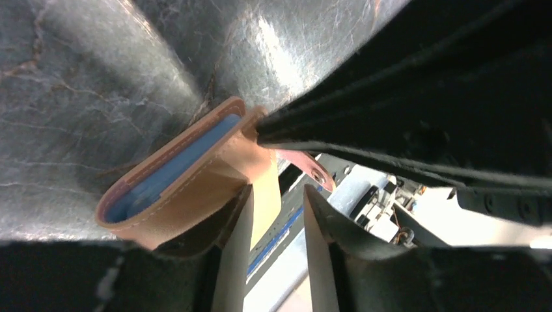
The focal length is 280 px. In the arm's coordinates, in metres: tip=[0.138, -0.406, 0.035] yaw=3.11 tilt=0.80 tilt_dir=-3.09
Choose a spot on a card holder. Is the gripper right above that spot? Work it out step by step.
Card holder: at (183, 183)
Going straight down, the gripper lands at: (263, 181)
Offset right in the picture ≈ -0.041 m
Offset up in the picture ≈ 0.039 m
Picture right, in the arm's axes = (cos(yaw), sin(yaw)) = (cos(3.11), sin(3.11)) = (-1.000, 0.032)
Picture up, in the arm's axes = (-sin(yaw), cos(yaw)) = (-0.032, -1.000)
Move = offset right × picture right + offset up × picture up = -0.041 × (-1.000, 0.032) + 0.039 × (-0.032, -1.000) = (0.040, -0.040) m
New position = tip + move = (0.138, -0.406) + (0.040, -0.040) = (0.178, -0.446) m
Distance to move = √(0.040² + (-0.040)²) = 0.057 m
Lined up (within 0.02 m)? 0.057 ≥ 0.02, so no
